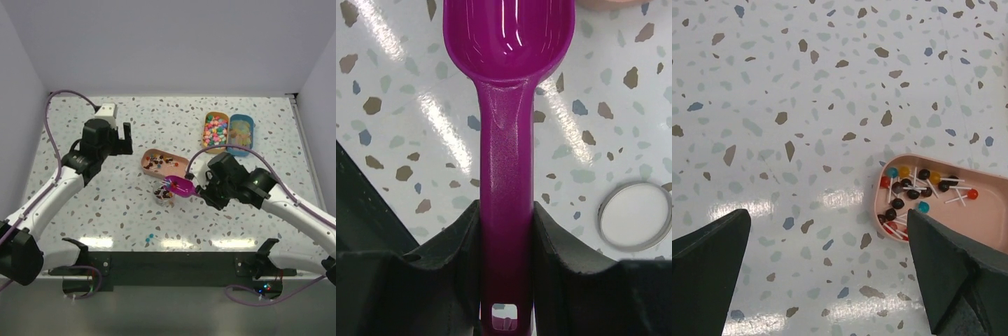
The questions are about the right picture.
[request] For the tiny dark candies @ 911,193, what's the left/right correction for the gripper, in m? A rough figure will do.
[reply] From here, 0.09 metres to the right.
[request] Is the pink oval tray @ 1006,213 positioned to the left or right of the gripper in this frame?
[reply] From what I can see, right.
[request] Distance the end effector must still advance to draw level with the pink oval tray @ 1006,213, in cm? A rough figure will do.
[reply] About 11 centimetres.
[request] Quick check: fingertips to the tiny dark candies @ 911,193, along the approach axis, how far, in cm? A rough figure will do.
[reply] Around 12 centimetres forward.
